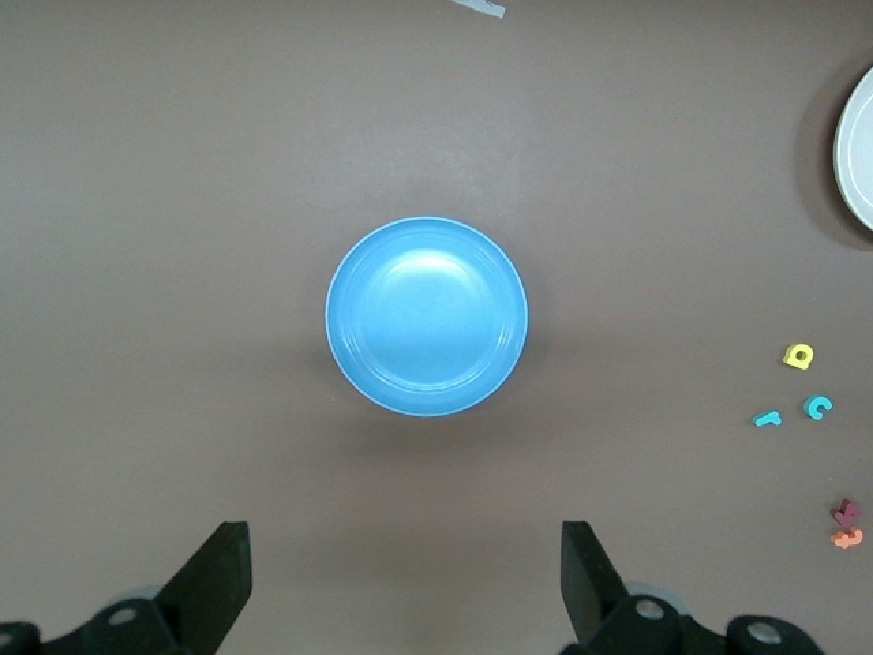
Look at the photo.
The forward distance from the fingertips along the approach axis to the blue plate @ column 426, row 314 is 38 centimetres.
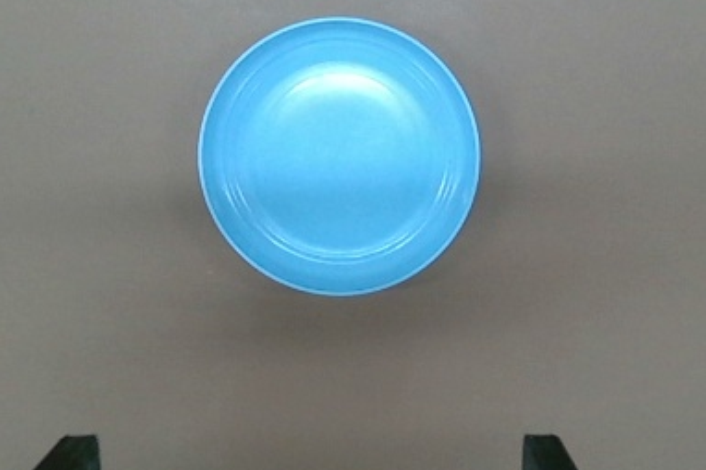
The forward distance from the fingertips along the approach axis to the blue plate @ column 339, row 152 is 36 centimetres.
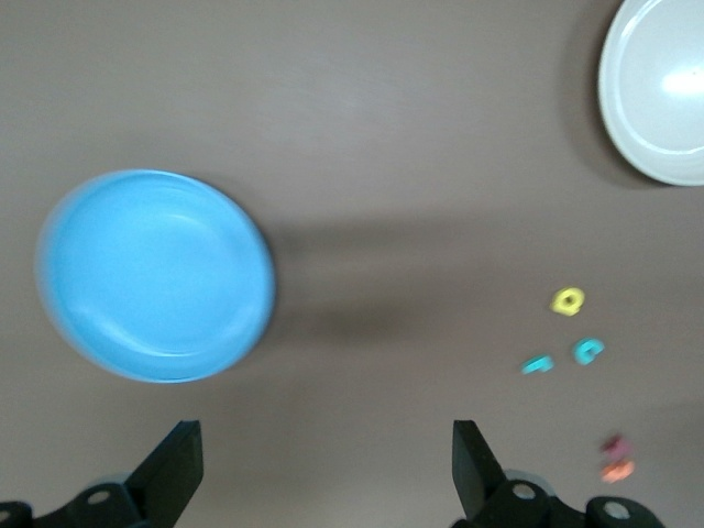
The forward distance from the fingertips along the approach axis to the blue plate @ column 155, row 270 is 23 centimetres.
